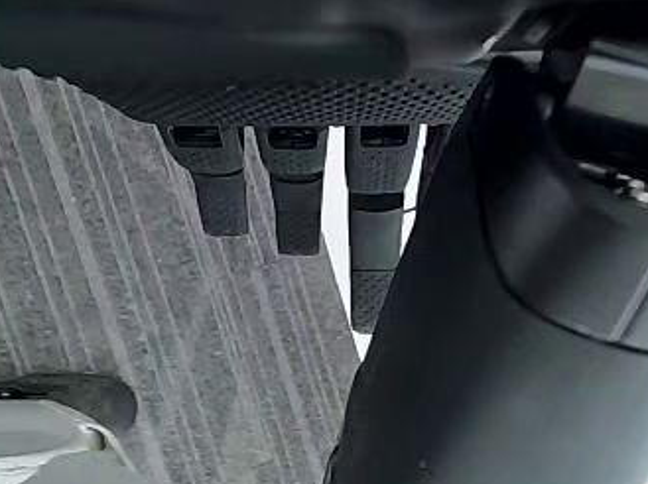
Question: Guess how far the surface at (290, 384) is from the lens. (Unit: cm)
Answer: 68.5

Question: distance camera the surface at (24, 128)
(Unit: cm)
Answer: 56.9

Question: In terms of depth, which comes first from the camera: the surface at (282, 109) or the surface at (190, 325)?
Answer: surface at (282, 109)

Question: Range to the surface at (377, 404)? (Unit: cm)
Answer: 9.3

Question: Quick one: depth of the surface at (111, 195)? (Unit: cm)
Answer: 60.1

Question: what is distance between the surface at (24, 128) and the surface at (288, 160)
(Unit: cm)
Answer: 50.9

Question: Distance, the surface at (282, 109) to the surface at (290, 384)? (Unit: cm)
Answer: 61.3

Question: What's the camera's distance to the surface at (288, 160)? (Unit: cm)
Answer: 14.7

